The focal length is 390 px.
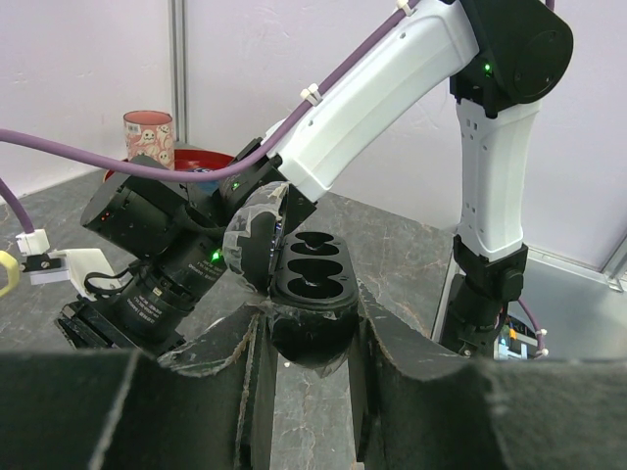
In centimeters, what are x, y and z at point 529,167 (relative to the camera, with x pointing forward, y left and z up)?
(72.0, -39.8, 13.0)

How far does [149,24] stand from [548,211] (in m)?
0.906

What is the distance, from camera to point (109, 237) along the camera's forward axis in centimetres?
28.1

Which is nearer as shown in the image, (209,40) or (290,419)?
(290,419)

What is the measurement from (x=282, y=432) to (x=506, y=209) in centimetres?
33.2

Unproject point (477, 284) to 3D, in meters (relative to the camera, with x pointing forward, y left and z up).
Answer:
(0.493, -0.204, -0.062)

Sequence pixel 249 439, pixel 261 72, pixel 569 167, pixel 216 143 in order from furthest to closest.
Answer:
pixel 216 143 → pixel 261 72 → pixel 569 167 → pixel 249 439

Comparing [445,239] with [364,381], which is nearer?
[364,381]

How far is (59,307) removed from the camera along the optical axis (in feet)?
1.530

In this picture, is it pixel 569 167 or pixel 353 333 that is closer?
pixel 353 333

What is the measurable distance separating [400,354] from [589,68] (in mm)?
751

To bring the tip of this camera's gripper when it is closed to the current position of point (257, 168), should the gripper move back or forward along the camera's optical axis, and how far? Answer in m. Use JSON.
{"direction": "forward", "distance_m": 0.154}

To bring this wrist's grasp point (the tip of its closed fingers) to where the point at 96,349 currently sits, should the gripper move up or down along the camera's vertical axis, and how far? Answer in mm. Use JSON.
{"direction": "down", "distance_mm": 74}

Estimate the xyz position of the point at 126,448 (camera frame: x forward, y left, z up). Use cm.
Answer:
(3.4, 1.7, -1.9)

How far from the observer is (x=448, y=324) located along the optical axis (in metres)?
0.537

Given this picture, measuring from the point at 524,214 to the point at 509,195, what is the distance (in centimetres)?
41.4

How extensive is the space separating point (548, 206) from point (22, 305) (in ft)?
2.824

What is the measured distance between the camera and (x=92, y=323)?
1.002 ft

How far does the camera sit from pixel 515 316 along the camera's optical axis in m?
0.590

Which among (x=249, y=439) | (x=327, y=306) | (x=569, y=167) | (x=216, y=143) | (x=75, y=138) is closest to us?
(x=249, y=439)

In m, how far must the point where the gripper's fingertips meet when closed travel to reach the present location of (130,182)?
0.190

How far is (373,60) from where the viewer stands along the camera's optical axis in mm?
286

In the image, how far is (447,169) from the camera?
0.778 metres

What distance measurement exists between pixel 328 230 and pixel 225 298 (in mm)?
261

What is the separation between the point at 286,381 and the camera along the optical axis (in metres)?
0.433

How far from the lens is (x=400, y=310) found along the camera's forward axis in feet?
1.851

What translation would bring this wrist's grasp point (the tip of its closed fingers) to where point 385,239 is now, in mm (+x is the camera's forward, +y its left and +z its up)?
(577, -127, 13)
